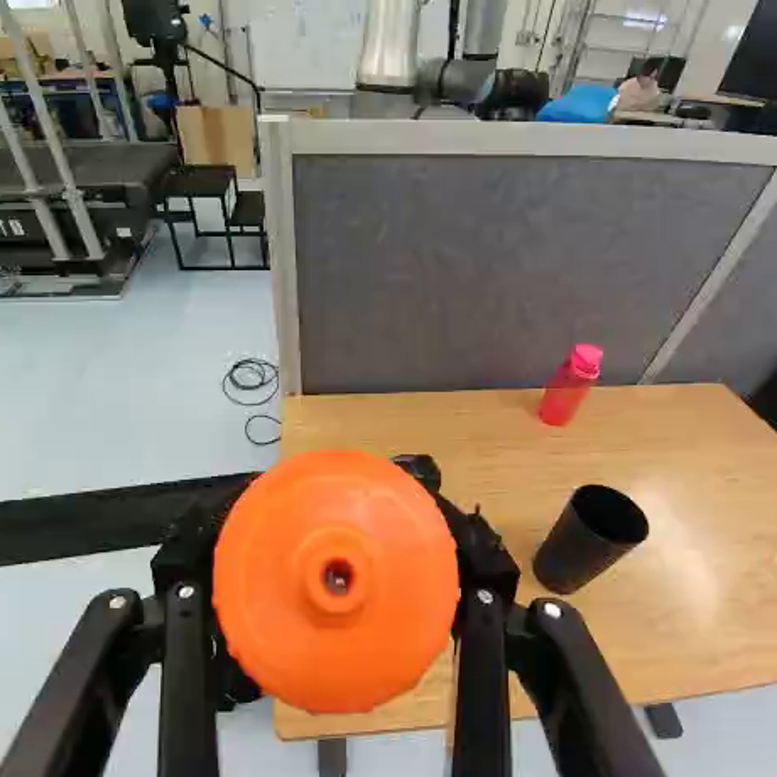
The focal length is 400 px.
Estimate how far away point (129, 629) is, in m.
0.115
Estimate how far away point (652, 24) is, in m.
4.499
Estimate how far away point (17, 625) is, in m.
1.159
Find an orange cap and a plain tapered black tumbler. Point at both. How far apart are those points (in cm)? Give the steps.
Orange cap: pixel (336, 566), depth ≈ 10.3 cm
Plain tapered black tumbler: pixel (568, 561), depth ≈ 53.1 cm
Gap in the image plane ≈ 34.5 cm
Depth gap = 53.1 - 10.3 = 42.8 cm
Straight-line distance = sqrt(gap in the image plane^2 + depth gap^2) = sqrt(34.5^2 + 42.8^2) = 55.0 cm
